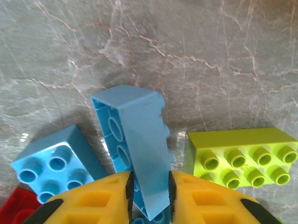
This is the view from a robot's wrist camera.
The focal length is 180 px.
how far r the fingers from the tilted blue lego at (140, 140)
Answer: 27 mm
